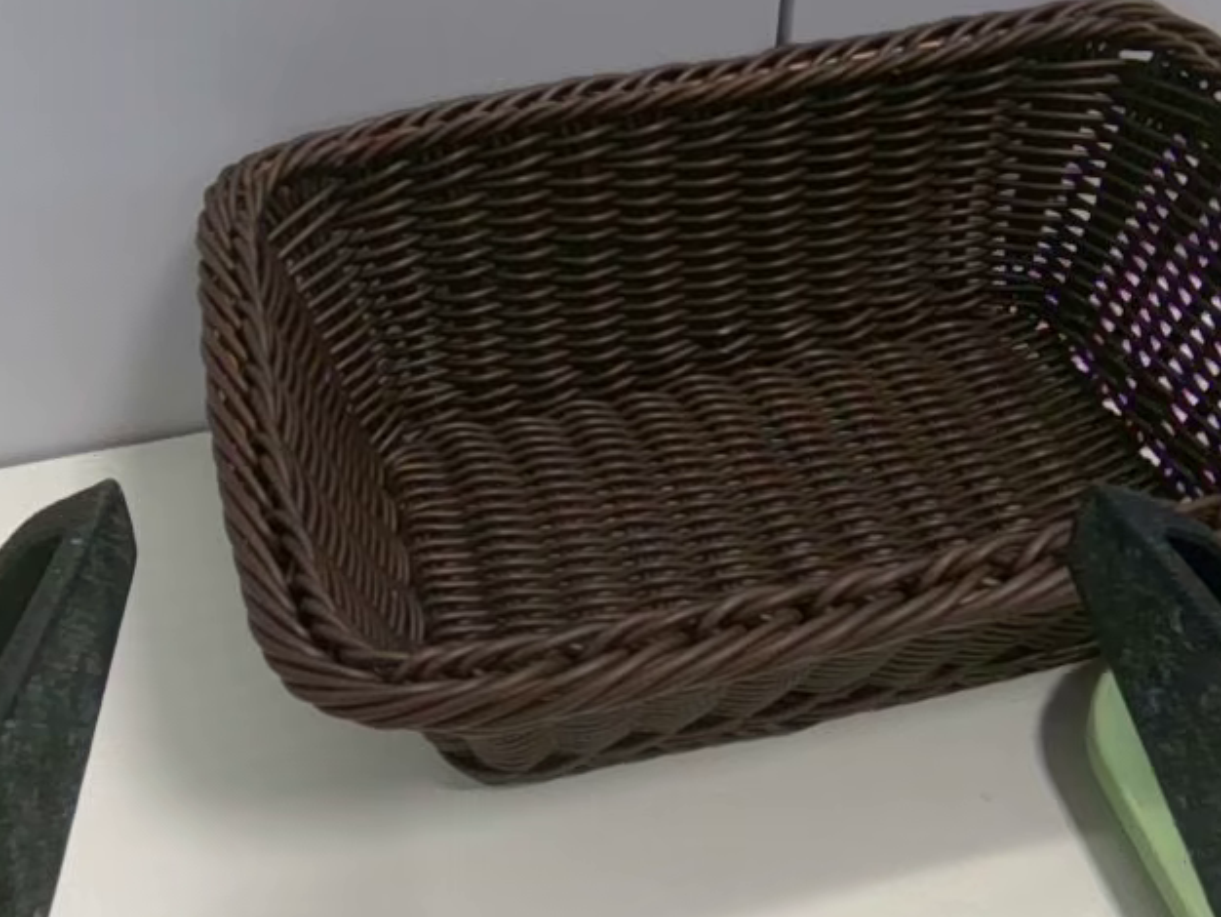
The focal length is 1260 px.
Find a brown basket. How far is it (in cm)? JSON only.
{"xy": [703, 342], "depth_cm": 41.6}
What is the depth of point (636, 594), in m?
0.363
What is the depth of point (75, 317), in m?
0.396
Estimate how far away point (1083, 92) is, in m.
0.380
